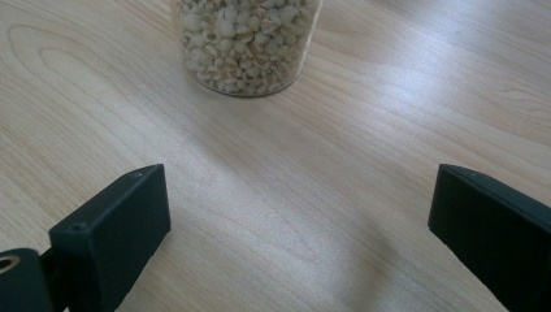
Prompt: Estimate how far from the lens pixel (463, 157) is.
Options: 2.9 inches | 5.6 inches
Response: 5.6 inches

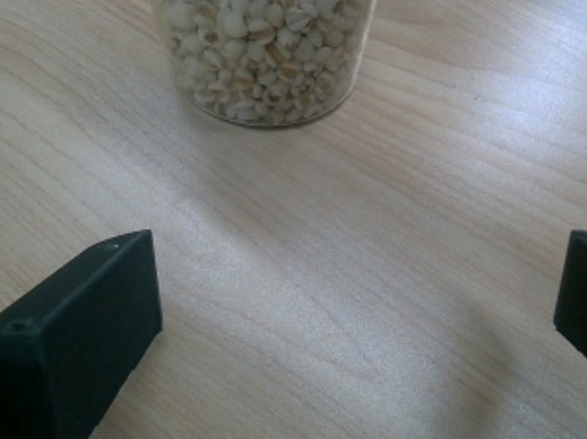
Prompt: Estimate how far from the lens pixel (187, 320) is.
Options: 4.2 inches | 8.5 inches
Response: 4.2 inches

